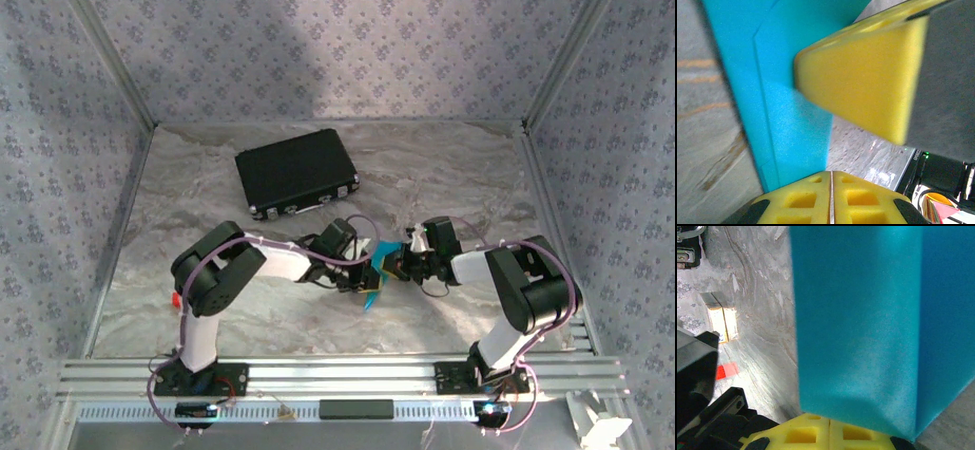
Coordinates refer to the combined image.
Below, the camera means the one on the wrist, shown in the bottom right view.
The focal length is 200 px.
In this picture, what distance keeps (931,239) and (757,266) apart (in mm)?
124

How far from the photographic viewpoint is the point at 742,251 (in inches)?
6.14

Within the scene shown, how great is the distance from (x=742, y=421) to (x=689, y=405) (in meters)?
0.034

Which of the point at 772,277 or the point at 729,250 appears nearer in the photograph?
the point at 772,277

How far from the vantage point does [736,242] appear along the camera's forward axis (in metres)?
0.164

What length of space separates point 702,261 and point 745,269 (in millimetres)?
248

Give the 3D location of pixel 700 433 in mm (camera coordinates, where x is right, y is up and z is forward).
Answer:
(-78, -59, 121)

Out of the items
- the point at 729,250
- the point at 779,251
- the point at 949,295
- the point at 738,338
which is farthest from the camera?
the point at 738,338

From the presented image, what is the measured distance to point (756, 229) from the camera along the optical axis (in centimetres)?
12.5

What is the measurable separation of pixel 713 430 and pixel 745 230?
135 mm

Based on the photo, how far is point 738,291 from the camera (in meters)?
0.192

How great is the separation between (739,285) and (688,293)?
0.593m

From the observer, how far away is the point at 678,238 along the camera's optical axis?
230mm

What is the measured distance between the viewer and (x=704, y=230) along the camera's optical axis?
0.859 ft

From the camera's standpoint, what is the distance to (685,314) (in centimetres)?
64.2

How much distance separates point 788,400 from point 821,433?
8.9 centimetres

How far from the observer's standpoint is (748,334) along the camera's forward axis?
0.201m

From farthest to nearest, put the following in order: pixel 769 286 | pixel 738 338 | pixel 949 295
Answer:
pixel 738 338
pixel 769 286
pixel 949 295

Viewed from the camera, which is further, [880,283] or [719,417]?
[719,417]

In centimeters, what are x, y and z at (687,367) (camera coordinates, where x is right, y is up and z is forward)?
(-5.8, -1.2, 8.2)

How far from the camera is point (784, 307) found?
11.8 cm

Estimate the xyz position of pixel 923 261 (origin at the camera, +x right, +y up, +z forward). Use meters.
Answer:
(0.021, 0.016, 0.042)

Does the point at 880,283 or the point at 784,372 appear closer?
the point at 880,283
